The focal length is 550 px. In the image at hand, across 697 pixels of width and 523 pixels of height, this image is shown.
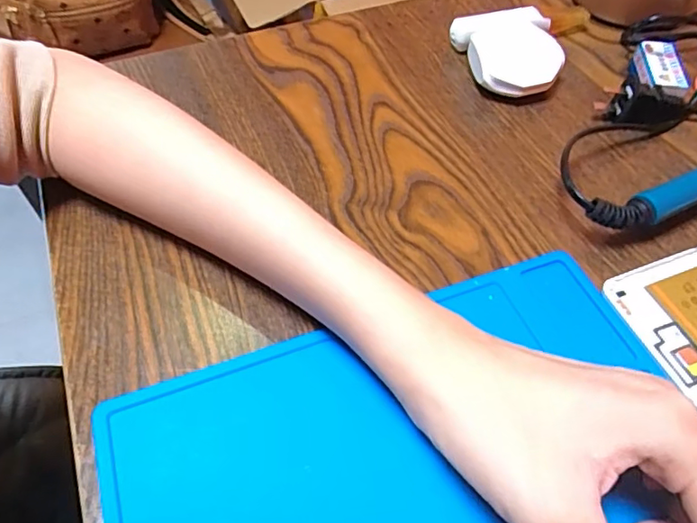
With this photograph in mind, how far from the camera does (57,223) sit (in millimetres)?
286

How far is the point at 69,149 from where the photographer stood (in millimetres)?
260

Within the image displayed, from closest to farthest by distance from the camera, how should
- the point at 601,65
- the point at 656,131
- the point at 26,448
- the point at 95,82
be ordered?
the point at 95,82 → the point at 656,131 → the point at 601,65 → the point at 26,448

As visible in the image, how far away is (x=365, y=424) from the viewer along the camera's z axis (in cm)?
22.5

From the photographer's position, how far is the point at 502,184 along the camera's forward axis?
0.31 m

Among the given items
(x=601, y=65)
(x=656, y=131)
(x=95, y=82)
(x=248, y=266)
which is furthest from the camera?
(x=601, y=65)

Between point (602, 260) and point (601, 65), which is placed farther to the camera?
point (601, 65)

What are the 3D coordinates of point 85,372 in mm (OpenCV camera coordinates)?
(-113, 48, 236)

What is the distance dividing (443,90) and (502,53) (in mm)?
43

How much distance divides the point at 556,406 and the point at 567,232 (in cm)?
14.0

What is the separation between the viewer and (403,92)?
0.36 metres

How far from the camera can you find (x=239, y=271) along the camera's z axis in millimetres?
265

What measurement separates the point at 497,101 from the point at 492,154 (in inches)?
2.00

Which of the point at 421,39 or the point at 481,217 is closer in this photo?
the point at 481,217

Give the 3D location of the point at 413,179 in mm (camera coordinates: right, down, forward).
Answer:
(37, -47, 311)

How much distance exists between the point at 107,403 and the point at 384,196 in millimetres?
169

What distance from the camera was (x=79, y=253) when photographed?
27.6 cm

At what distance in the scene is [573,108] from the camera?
349 mm

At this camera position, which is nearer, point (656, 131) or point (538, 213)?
point (538, 213)

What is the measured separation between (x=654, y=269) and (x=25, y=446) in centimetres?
46.8

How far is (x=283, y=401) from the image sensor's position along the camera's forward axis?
232 mm

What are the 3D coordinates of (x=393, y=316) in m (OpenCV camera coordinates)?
(0.017, 0.020, 0.199)

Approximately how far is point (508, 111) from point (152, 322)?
0.25 meters
